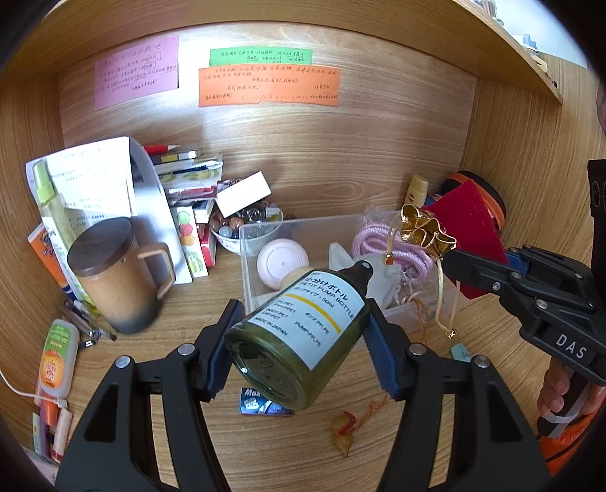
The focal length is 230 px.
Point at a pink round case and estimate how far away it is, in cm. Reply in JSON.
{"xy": [282, 261], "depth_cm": 26.3}
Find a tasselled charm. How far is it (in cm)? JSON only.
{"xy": [344, 435], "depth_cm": 14.5}
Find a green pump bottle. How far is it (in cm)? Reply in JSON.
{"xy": [299, 337], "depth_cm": 7.0}
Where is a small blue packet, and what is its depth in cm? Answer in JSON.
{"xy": [261, 405], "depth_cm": 17.2}
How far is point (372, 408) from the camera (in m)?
0.176
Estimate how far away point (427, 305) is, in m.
0.201
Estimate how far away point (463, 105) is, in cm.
33.5
